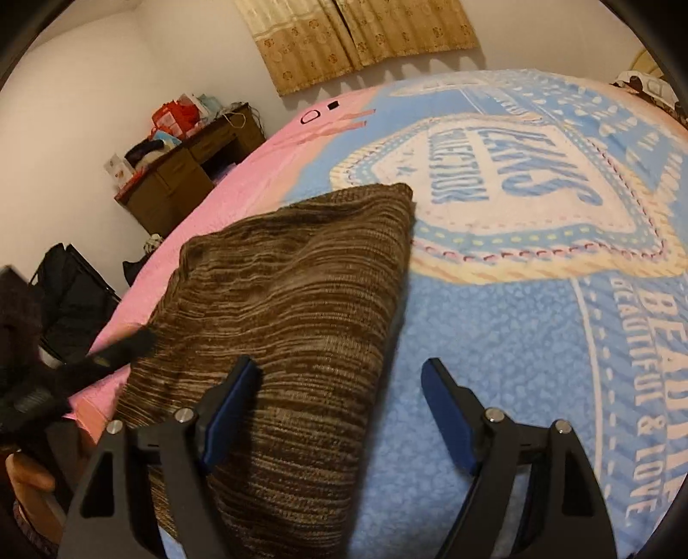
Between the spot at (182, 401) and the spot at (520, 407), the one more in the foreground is the spot at (520, 407).
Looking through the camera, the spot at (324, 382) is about 90 millimeters away.
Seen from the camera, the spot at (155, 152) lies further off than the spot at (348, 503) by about 1079 millimeters.
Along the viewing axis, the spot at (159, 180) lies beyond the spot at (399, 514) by 1012 millimeters.
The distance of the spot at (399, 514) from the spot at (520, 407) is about 65 millimeters.
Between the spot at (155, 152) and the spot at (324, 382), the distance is 1784 millimeters.
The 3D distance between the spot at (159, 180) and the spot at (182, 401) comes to 1455 millimeters.
